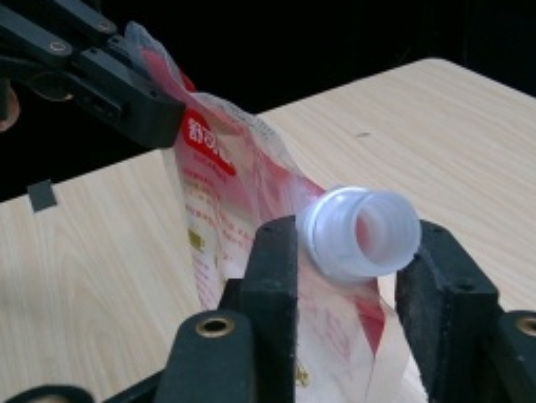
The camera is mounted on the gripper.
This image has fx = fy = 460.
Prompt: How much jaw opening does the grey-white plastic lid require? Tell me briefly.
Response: The span of the grey-white plastic lid from edge to edge is 0.7 in.

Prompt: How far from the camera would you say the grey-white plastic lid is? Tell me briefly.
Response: From the viewpoint of this photo, the grey-white plastic lid is 3.2 in away.

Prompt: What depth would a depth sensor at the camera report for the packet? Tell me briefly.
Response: From where the picture was taken, the packet is about 6.2 in away.

